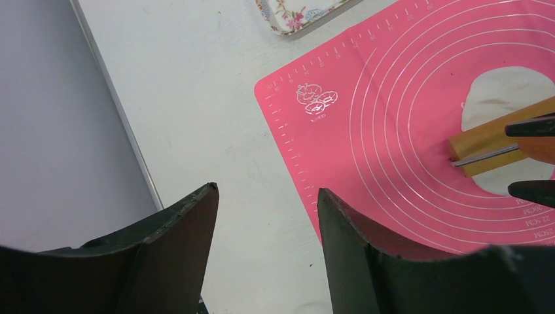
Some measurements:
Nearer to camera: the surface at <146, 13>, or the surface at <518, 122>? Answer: the surface at <518, 122>
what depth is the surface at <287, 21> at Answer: About 12.5 inches from the camera.
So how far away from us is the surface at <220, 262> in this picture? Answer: That's 15.3 inches.
